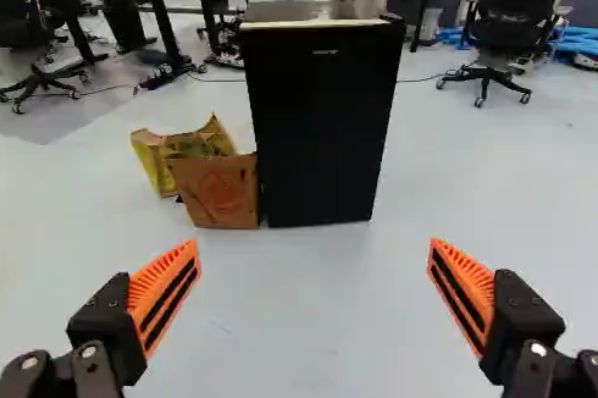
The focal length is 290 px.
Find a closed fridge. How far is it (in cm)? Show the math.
Pixel: (316, 130)
Edge pixels: (253, 126), (388, 123)
Size in the image = sqrt((388 - 253)^2 + (126 - 123)^2) = 135 px
True size: about 44.0 cm
Depth = focal length * true size / size in the image = 290 * 44.0 / 135 = 94.5 cm
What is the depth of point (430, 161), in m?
1.57
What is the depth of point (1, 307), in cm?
95.7
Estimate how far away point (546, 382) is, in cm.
9.2
